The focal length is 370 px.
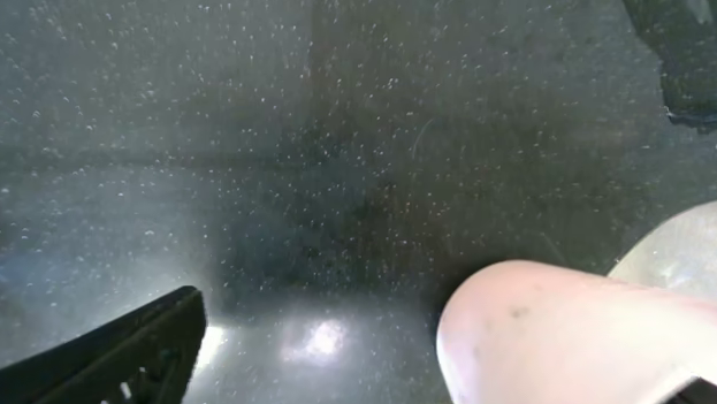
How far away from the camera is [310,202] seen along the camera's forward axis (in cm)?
12.5

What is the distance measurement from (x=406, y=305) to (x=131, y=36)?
125 mm

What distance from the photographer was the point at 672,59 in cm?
14.5

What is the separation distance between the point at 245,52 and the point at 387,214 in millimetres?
70

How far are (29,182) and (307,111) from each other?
0.283 feet

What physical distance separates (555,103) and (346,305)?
106 mm

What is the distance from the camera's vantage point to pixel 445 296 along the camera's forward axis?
138 mm

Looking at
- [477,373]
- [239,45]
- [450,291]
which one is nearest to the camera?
[477,373]

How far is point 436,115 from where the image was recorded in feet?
0.43

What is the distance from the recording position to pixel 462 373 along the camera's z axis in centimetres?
10.2

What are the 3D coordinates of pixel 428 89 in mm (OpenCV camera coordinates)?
(24, -39, 129)

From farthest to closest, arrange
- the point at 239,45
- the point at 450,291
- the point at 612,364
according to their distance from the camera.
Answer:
the point at 450,291
the point at 239,45
the point at 612,364

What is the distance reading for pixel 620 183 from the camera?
147 millimetres

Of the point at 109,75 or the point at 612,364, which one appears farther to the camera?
the point at 109,75

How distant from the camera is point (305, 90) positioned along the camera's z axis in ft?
0.40

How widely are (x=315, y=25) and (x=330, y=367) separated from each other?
0.12 m

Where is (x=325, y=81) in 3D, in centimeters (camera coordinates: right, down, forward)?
(-1.1, -4.0, 12.2)

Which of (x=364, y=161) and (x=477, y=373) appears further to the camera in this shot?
(x=364, y=161)

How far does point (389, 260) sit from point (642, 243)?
106 mm

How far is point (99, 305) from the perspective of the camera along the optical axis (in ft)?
0.38

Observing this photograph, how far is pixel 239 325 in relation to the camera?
12.5 centimetres

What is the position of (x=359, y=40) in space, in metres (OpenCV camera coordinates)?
(0.000, -0.053, 0.123)

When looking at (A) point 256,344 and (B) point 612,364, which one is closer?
(B) point 612,364
